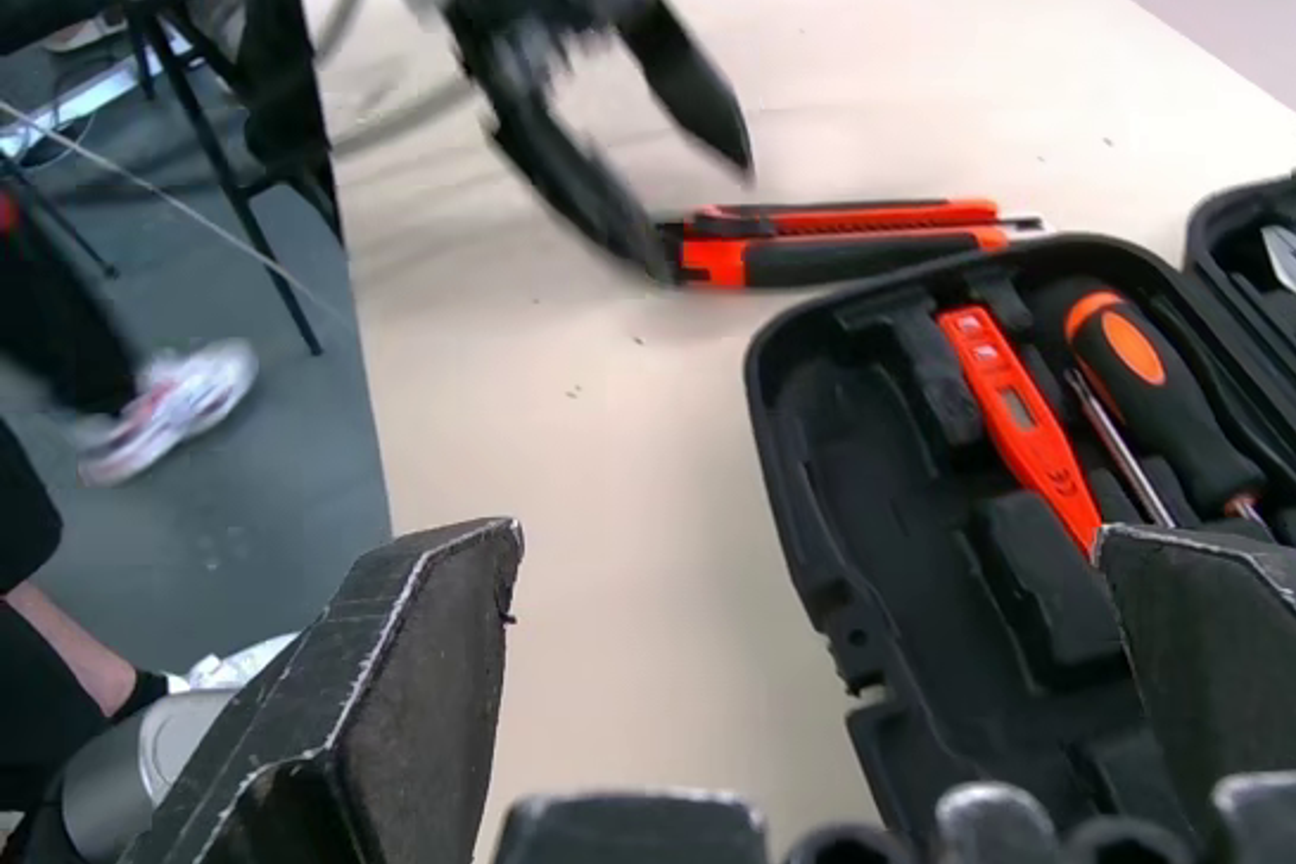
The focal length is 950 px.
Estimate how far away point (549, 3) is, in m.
0.298
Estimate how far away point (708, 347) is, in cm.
33.3
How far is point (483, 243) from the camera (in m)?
0.385
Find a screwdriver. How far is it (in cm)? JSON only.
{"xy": [1126, 354], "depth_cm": 27.6}
